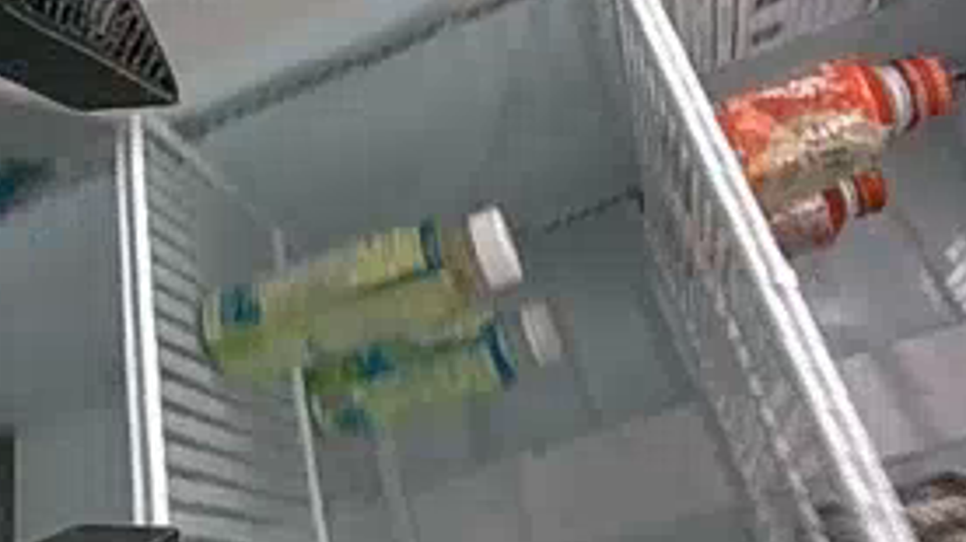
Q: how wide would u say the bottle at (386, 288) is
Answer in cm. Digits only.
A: 5.3
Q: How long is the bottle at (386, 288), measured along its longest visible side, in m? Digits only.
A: 0.178
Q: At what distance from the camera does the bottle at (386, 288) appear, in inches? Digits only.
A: 15.7
